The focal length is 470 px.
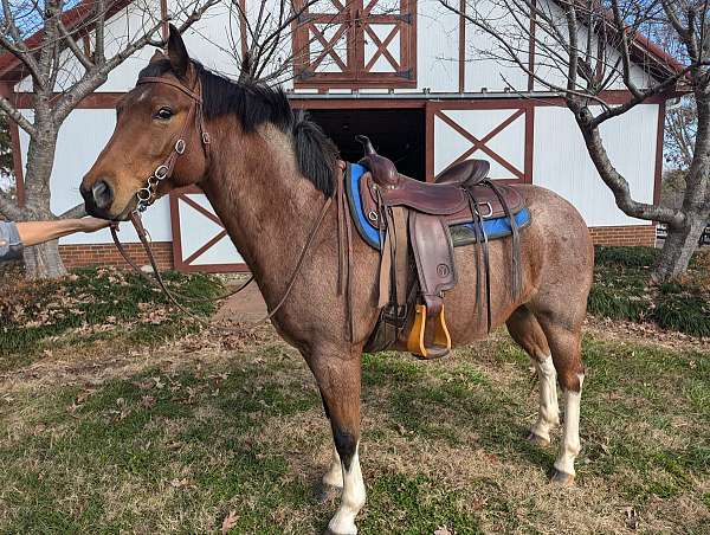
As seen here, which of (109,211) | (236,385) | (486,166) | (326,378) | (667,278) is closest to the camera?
(109,211)

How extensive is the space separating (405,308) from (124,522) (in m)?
1.85

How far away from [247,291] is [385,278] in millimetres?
5530

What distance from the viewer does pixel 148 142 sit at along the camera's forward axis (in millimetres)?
1738

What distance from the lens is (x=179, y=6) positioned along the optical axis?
6812 mm

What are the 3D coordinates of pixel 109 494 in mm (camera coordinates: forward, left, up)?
(2666, 1393, -1286)

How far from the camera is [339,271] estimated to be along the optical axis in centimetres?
211

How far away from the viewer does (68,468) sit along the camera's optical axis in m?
2.92

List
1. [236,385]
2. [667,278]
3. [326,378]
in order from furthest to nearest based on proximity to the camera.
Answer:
[667,278]
[236,385]
[326,378]

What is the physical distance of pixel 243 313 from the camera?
6.18 meters

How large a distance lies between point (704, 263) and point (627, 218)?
1.95 meters

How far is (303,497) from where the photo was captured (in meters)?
2.63

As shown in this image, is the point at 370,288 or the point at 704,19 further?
the point at 704,19

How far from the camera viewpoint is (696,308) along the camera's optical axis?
5.34 m

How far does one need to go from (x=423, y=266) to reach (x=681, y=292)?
17.0 feet

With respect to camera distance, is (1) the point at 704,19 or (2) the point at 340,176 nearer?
(2) the point at 340,176

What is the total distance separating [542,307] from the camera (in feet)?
8.69

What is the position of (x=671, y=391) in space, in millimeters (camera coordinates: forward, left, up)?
(3844, -2589, -1012)

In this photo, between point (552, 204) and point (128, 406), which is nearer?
point (552, 204)

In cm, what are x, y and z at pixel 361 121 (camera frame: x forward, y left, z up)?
(1042, -14, 324)

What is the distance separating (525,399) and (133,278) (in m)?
5.61

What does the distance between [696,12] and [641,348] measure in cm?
337

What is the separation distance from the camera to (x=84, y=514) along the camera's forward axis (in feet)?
8.27
